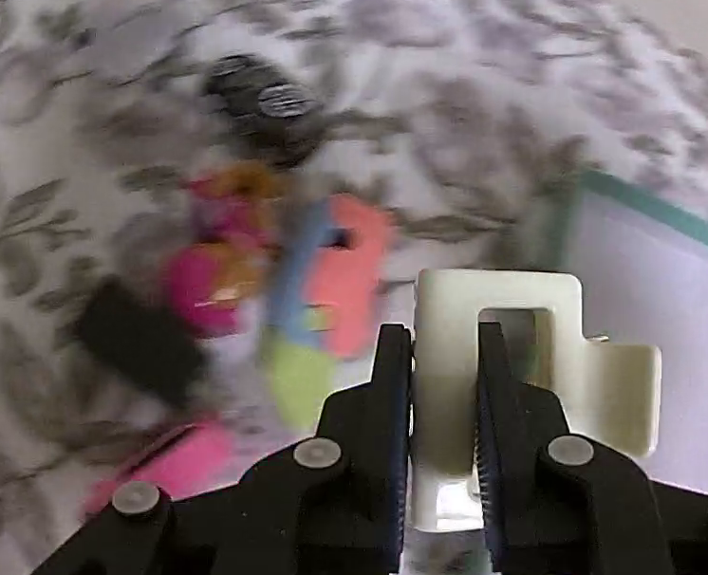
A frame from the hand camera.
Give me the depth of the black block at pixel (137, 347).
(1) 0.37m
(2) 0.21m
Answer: (2) 0.21m
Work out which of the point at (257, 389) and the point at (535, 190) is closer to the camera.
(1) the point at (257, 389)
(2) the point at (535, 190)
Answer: (1) the point at (257, 389)
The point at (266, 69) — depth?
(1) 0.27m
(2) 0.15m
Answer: (1) 0.27m
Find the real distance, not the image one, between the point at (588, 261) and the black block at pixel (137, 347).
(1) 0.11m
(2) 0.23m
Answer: (2) 0.23m
